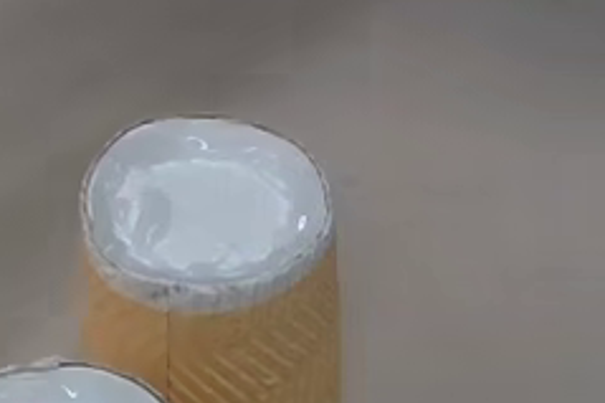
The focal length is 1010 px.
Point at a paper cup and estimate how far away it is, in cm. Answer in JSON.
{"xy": [206, 214], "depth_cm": 20.2}
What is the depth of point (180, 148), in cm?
21.2
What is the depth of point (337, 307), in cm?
22.3
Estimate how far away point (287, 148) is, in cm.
21.2
